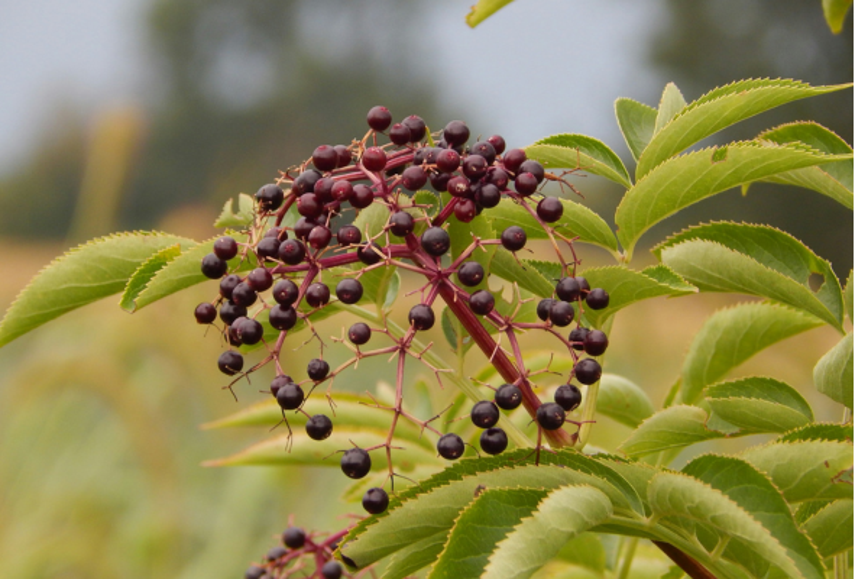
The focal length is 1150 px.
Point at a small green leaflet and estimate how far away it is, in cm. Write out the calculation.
Position in the image: (705, 181)
Endpoints: (615, 213), (849, 155)
Apparent span = √((849 - 615)² + (213 - 155)²) = 241 px
Physical span ≈ 5.6 cm
Depth = focal length · physical span / apparent span = 1150 · 5.6 / 241 = 26.7 cm
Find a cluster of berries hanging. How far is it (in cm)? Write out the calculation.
Position in the image: (417, 255)
Endpoints: (222, 238), (603, 333)
Apparent span = √((603 - 222)² + (333 - 238)²) = 393 px
Physical span ≈ 8.7 cm
Depth = focal length · physical span / apparent span = 1150 · 8.7 / 393 = 25.5 cm
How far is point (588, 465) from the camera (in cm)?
24.0
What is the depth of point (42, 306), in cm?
28.2
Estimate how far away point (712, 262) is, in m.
0.277
